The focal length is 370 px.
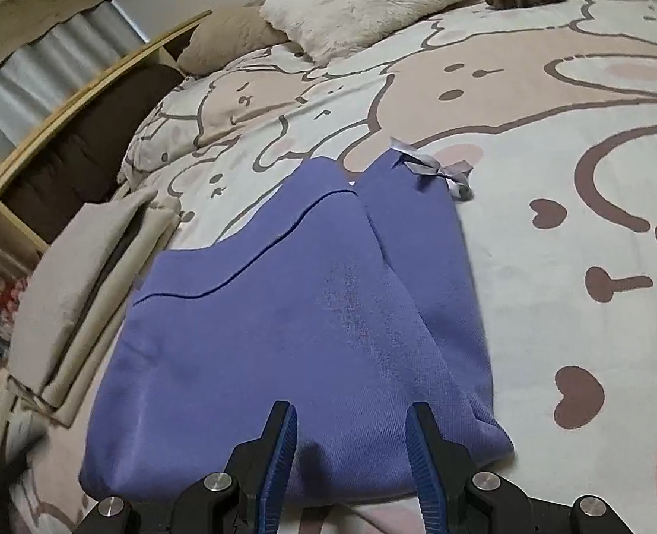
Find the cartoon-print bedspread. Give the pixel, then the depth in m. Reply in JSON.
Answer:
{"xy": [619, 327], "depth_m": 0.106}

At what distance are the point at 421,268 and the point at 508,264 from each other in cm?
4.2

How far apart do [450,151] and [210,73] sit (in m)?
0.949

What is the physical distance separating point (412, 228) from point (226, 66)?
37.71 inches

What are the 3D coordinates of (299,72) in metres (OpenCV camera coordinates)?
(-0.069, -0.426, 0.720)

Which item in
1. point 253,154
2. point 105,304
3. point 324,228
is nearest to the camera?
point 324,228

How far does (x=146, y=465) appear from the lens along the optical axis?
0.144 meters

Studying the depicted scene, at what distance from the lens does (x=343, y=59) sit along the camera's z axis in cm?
64.2

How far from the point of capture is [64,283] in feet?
1.221

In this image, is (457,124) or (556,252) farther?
(457,124)

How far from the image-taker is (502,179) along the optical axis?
196 millimetres

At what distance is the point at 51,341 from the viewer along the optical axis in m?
0.317

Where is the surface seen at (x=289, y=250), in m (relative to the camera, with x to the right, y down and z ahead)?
(-0.021, -0.009, 0.197)

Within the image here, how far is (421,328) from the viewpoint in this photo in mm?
128

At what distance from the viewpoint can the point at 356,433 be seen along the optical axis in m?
0.118

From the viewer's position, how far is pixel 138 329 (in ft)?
0.689

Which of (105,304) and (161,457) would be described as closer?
(161,457)

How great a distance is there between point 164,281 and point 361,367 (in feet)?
0.537
